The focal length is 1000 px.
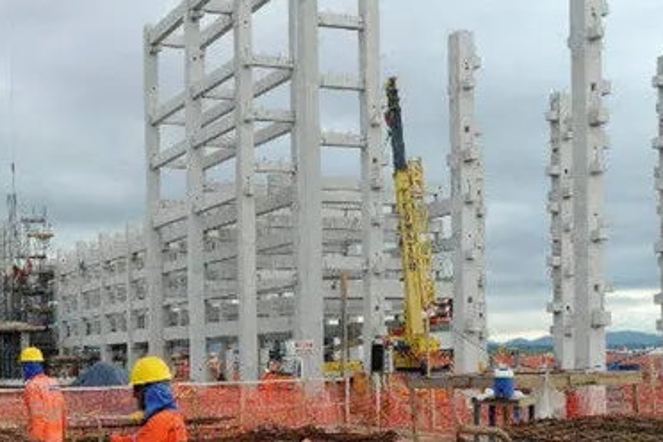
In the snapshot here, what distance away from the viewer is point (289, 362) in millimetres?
34985

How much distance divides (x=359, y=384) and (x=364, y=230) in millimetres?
7481

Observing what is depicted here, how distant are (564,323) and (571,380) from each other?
36.2 feet

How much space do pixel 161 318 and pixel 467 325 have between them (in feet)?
47.8

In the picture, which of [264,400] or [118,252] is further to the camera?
[118,252]

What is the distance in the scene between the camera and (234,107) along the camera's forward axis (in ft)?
106

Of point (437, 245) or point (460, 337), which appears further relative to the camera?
point (437, 245)

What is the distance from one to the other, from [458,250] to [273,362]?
14.6 metres

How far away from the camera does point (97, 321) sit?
5339 centimetres

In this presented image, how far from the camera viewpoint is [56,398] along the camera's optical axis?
41.0 ft

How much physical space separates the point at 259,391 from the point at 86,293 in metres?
32.3

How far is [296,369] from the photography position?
105ft

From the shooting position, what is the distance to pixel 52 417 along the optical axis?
40.7 feet

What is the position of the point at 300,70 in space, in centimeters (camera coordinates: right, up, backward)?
(-98, 453, -3060)

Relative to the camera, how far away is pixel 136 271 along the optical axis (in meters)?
46.7

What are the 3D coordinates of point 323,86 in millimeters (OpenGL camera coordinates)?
(-289, 4097, -31072)

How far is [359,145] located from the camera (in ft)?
103

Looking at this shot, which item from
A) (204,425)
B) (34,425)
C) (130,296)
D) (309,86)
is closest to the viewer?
(34,425)

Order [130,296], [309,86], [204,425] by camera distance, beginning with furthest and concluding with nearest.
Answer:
[130,296] → [309,86] → [204,425]

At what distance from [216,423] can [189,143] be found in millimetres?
16398

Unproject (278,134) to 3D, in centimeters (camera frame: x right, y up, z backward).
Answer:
(-176, 285, -3327)

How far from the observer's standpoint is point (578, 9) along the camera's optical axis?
28.1 metres

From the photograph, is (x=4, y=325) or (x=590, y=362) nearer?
(x=590, y=362)
